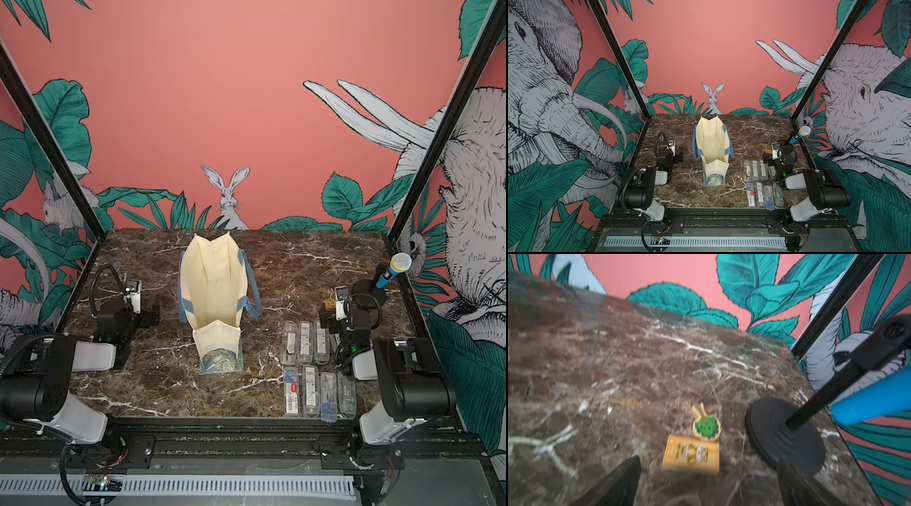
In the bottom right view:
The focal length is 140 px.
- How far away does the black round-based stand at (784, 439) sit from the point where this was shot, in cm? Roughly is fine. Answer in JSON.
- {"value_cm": 20}
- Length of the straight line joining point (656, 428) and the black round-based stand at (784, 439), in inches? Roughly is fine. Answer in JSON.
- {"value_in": 7}
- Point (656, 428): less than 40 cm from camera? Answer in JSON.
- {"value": true}
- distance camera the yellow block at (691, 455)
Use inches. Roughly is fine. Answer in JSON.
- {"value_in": 6}
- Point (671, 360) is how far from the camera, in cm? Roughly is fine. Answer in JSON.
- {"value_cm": 27}
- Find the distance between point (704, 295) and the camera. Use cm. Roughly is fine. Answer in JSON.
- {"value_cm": 38}
